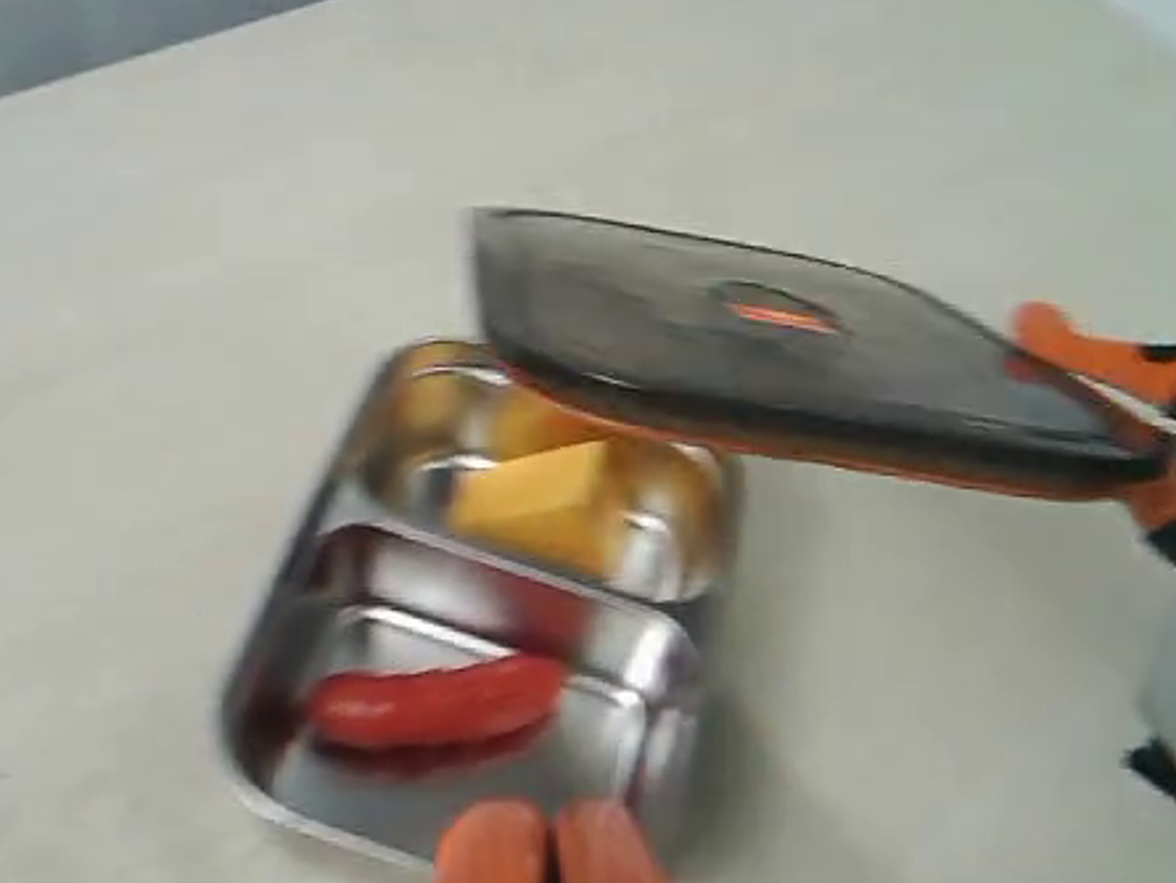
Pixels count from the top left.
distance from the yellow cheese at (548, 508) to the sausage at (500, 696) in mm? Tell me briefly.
That's roughly 79 millimeters.
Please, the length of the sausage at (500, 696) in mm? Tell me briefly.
My estimate is 92 millimeters.
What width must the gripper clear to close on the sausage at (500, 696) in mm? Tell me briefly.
Something like 27 millimeters.
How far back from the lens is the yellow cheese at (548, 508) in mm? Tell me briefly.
It's 504 millimeters away.
